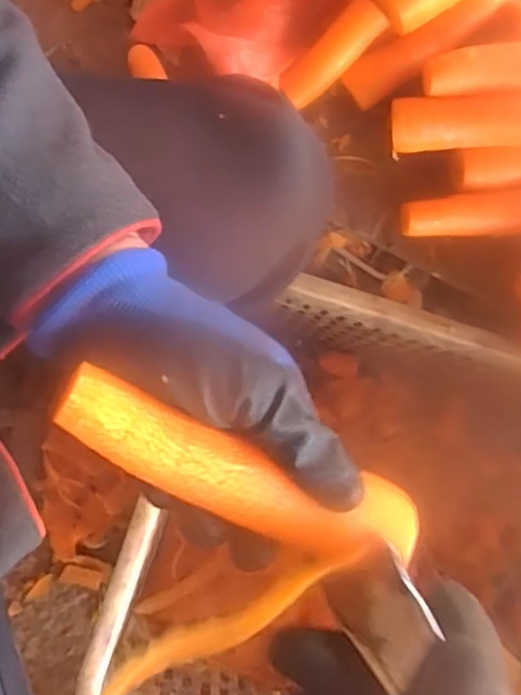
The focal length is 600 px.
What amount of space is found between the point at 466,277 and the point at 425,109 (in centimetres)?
13.9

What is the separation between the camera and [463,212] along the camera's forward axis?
466 mm

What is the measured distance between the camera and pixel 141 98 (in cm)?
36.6

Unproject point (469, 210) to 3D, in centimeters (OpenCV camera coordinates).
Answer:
(16.5, -11.2, 46.5)

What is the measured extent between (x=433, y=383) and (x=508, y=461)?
0.401 feet

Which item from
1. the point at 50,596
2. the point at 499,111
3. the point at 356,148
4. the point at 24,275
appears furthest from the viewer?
the point at 50,596

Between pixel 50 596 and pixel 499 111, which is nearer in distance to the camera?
pixel 499 111

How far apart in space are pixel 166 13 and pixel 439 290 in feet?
1.086

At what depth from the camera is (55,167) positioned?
243mm

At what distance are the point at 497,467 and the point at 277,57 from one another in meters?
0.530

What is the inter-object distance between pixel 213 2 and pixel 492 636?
48.7cm

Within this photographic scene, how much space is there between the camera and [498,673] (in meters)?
0.252

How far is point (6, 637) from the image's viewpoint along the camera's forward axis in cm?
42.3

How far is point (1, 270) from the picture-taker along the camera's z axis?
0.251m

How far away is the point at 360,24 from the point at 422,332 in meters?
0.249

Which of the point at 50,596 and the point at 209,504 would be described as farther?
the point at 50,596

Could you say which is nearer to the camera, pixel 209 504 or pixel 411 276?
pixel 209 504

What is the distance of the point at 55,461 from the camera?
2.393 feet

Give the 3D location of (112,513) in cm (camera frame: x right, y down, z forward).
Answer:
(-16.7, 17.6, 72.4)

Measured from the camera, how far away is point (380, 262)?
19.76 inches

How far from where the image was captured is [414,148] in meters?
0.459

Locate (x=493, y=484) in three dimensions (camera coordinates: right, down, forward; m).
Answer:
(0.269, 0.147, 0.741)

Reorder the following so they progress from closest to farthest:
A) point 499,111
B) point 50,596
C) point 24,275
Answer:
point 24,275 → point 499,111 → point 50,596
